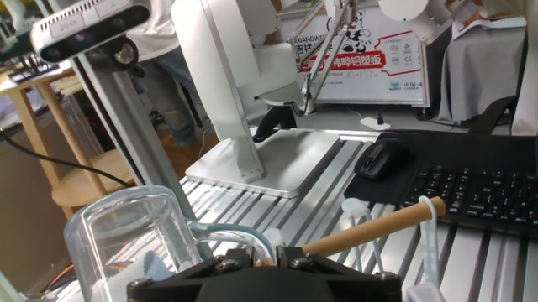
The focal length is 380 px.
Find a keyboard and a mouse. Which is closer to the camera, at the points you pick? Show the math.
Keyboard: at (490, 197), depth ≈ 50.7 cm
Mouse: at (383, 155), depth ≈ 63.3 cm
Depths: 50.7 < 63.3
Closer: keyboard
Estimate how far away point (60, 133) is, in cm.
178.3
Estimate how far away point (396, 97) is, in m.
2.395
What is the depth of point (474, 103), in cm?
214.0
